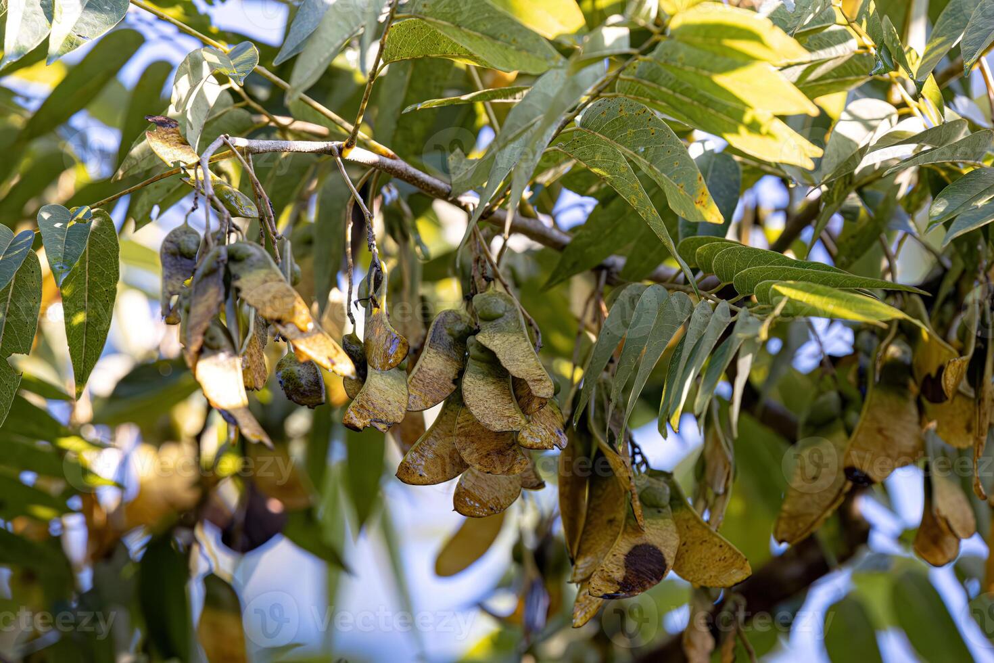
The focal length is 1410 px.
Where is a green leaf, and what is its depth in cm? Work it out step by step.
Pixel: (811, 277)
Edge pixels: (716, 260), (922, 290)
Span in pixels = √((922 − 716)² + (290 − 260)²) = 208 px
Actual span ≈ 8.2 cm
Distance = focal length × actual span / span in pixels = 1410 × 8.2 / 208 = 55.6 cm
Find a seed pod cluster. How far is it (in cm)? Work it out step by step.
Pixel: (481, 406)
Edge pixels: (479, 516), (483, 293)
Span in pixels = √((483 − 479)² + (516 − 293)²) = 223 px
Actual span ≈ 8.8 cm
Distance = focal length × actual span / span in pixels = 1410 × 8.8 / 223 = 55.6 cm
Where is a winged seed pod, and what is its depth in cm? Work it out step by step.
Pixel: (283, 306)
Edge pixels: (228, 245), (346, 377)
Span in pixels = √((346 − 228)² + (377 − 245)²) = 177 px
Actual span ≈ 6.0 cm
Distance = focal length × actual span / span in pixels = 1410 × 6.0 / 177 = 47.8 cm
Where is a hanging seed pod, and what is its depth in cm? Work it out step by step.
Pixel: (886, 425)
Edge pixels: (869, 483), (903, 352)
Span in pixels = √((903 − 869)² + (483 − 352)²) = 135 px
Actual span ≈ 6.5 cm
Distance = focal length × actual span / span in pixels = 1410 × 6.5 / 135 = 67.9 cm
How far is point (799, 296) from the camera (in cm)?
52.4
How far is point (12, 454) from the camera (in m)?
0.858
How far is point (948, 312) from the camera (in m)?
0.730
